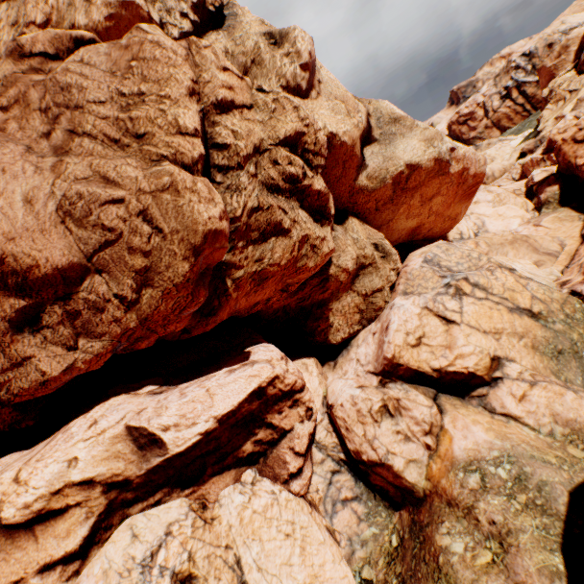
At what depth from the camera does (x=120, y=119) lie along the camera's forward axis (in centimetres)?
758

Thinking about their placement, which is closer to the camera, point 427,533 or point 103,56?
point 103,56

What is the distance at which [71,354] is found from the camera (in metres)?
7.99

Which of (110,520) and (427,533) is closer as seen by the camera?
(110,520)

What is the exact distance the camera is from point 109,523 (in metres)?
8.10

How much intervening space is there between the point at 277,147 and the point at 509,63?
9445 cm

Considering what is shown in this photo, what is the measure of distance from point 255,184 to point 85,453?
8.56 metres

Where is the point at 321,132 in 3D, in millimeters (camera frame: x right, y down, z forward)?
(998, -5481, 10480)

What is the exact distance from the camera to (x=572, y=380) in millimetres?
10517

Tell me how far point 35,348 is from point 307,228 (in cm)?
830

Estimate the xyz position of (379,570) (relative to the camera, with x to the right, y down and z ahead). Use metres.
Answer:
(2.80, 8.87, 9.89)

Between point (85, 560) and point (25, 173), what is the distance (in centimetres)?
943

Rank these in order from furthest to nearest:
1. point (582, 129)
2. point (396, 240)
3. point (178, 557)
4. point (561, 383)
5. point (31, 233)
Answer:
1. point (582, 129)
2. point (396, 240)
3. point (561, 383)
4. point (178, 557)
5. point (31, 233)

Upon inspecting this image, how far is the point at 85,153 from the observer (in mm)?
7338

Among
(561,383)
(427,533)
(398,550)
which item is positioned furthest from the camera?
(398,550)

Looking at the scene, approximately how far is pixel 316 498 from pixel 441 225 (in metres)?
13.5

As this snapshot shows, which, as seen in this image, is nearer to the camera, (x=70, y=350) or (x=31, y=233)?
(x=31, y=233)

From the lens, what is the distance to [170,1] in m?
12.3

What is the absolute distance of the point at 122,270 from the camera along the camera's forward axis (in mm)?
7560

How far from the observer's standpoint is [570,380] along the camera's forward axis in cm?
1048

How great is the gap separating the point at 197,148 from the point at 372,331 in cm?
996

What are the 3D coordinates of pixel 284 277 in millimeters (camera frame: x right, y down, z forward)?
(-262, -543, 10996)

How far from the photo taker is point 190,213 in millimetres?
7065
